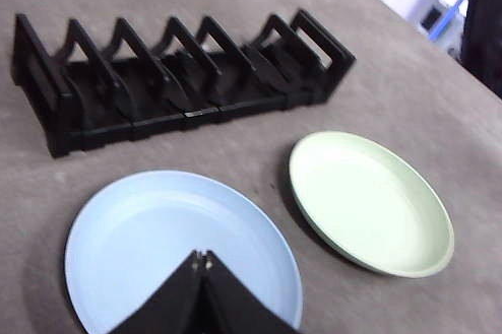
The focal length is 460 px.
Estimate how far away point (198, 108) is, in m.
0.51
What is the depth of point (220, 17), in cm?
71.8
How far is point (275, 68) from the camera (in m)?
0.63
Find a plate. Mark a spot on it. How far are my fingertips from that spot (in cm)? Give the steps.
Where the fingertips would meet: pixel (201, 266), depth ≈ 13.3 cm
Plate: pixel (140, 225), depth ≈ 41.1 cm
Ahead = object depth - fingertip depth = 41.1 - 13.3 = 27.8 cm
Right of the fingertips ≈ -5.4 cm
Down from the fingertips ≈ 2.0 cm
Total distance = √(ahead² + right² + down²) = √(27.8² + (-5.4)² + 2.0²) = 28.4 cm
